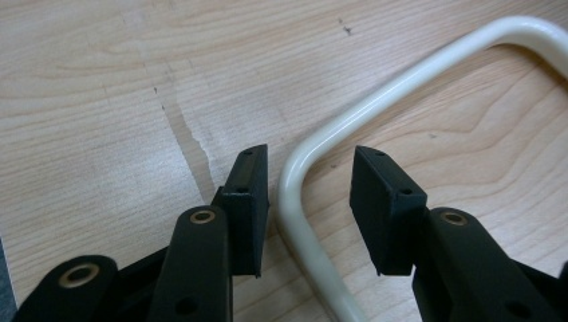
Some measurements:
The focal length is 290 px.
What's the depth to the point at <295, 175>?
I'd estimate 120 millimetres.
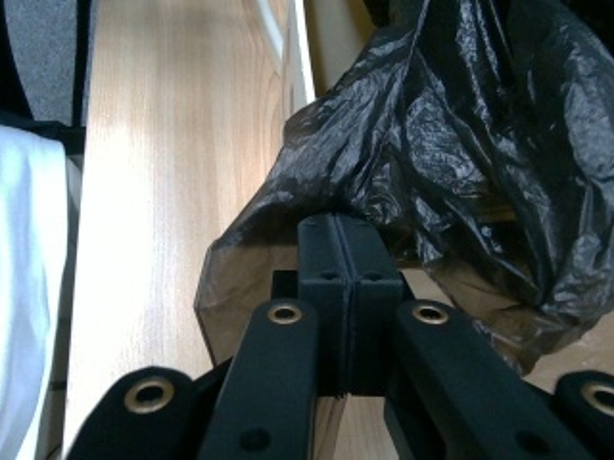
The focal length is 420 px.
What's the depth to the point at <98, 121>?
I'd estimate 262 millimetres.
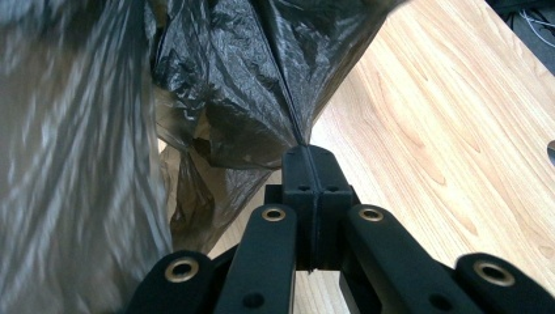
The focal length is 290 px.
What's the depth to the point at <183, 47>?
I'd estimate 118 millimetres.
